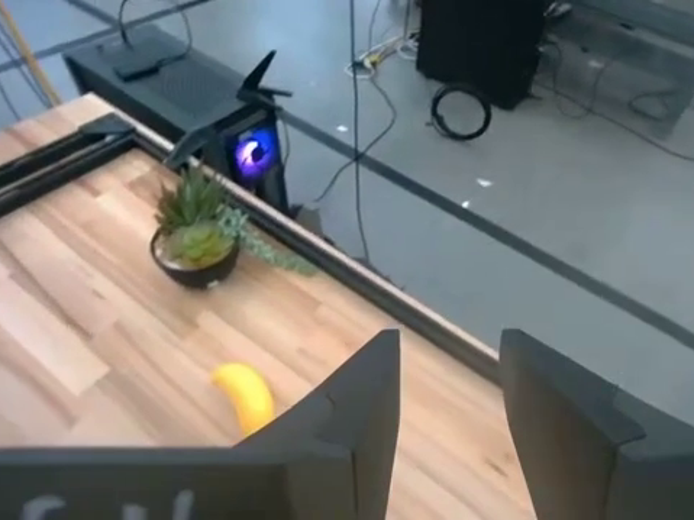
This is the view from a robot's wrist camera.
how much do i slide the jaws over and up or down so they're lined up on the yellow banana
19.3 cm to the left, then 23.6 cm down.
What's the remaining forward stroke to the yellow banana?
32.4 cm.
